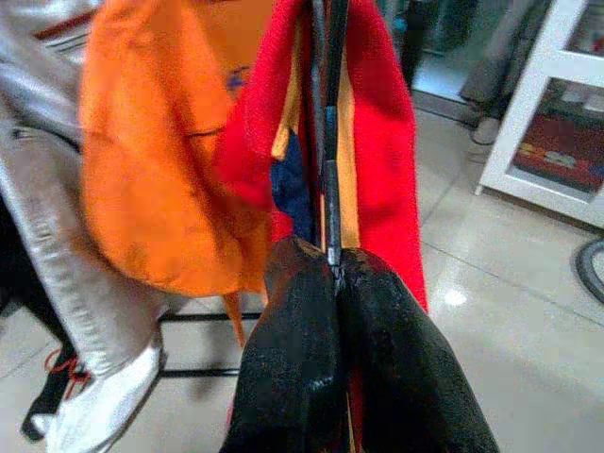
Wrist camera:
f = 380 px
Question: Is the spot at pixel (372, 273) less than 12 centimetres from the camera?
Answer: yes

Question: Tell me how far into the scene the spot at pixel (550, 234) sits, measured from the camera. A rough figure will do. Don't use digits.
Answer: one hundred four centimetres

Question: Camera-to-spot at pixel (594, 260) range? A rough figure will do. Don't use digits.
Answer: ninety-six centimetres

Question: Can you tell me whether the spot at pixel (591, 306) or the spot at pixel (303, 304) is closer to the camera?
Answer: the spot at pixel (303, 304)

